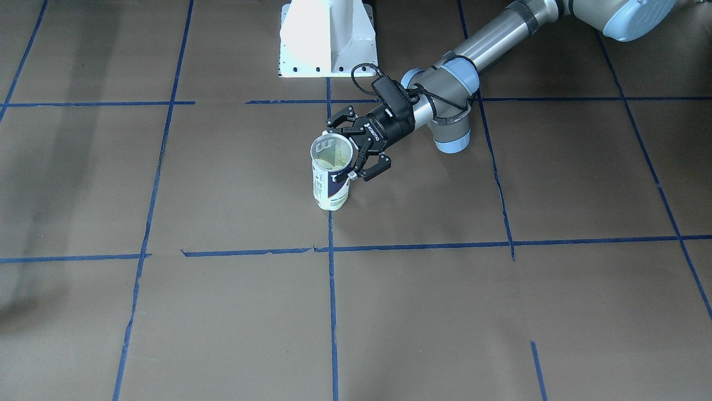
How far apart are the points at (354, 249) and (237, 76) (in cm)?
55.9
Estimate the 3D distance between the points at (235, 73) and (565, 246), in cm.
91.0
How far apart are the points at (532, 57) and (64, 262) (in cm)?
125.1
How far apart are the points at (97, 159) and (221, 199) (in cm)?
30.8
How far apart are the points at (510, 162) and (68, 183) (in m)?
1.03
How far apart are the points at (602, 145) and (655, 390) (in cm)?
55.9
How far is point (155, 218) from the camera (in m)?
0.84
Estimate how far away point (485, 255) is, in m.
0.84
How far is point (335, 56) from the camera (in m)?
1.03
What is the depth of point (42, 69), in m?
0.99
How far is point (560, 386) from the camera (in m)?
0.74
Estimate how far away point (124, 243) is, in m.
0.82
